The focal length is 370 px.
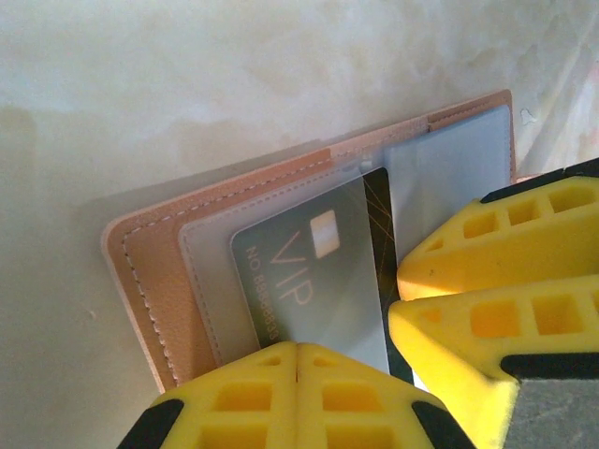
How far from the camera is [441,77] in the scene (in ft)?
0.410

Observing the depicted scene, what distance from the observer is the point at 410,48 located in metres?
0.113

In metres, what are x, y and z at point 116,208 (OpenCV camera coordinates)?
(-0.034, -0.004, 0.071)

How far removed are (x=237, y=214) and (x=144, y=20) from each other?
0.138ft

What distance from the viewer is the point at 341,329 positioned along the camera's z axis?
0.107 meters

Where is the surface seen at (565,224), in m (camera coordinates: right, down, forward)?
(0.071, -0.001, 0.094)

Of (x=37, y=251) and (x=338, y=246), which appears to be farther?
(x=338, y=246)

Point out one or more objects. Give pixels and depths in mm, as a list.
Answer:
- card holder (150, 271): 74 mm
- dark VIP credit card (310, 271): 97 mm

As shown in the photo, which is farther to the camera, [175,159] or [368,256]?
[368,256]

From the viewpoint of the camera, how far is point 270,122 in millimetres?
88

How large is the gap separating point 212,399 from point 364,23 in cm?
10.0

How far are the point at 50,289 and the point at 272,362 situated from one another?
0.152 feet

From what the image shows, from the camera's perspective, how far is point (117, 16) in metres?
0.066

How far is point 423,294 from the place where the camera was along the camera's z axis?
0.394 feet

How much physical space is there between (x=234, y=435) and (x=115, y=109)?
0.061 metres

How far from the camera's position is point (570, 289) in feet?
0.255

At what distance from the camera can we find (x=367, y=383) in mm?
71
